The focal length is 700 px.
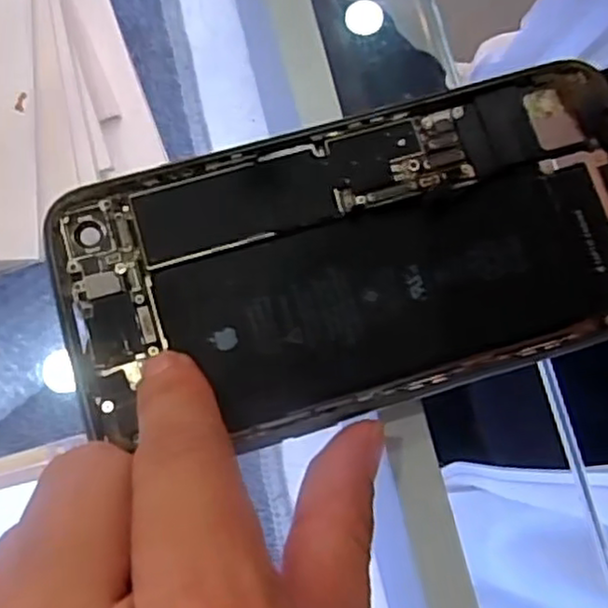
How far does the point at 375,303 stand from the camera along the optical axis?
156mm

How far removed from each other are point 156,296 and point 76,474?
0.175ft

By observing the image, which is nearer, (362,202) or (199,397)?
(199,397)

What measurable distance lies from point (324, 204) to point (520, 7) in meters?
0.528

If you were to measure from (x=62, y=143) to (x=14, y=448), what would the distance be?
0.184 metres

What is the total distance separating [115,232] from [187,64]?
35.0cm

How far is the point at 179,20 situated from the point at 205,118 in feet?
0.251

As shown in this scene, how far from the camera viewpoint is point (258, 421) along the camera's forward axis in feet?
0.491

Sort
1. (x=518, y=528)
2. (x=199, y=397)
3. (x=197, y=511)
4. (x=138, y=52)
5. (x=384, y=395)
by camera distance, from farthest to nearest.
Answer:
(x=138, y=52), (x=518, y=528), (x=384, y=395), (x=199, y=397), (x=197, y=511)

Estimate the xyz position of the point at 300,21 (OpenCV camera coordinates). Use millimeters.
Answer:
(-1, -78, 193)

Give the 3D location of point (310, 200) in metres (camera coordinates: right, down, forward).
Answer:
(0.002, -0.024, 0.162)

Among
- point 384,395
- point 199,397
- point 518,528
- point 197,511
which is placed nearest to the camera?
point 197,511

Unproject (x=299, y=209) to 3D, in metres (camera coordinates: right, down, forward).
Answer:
(-0.001, -0.022, 0.162)

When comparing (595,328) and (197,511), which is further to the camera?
(595,328)

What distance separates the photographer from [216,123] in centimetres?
46.9

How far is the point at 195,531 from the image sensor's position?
0.095m

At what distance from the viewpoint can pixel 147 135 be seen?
0.429 metres

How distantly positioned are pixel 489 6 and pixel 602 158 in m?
0.501

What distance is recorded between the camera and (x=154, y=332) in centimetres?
15.4

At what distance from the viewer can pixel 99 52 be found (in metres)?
0.417

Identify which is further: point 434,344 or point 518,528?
point 518,528

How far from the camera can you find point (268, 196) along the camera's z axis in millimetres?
162

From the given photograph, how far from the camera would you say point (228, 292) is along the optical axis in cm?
15.6
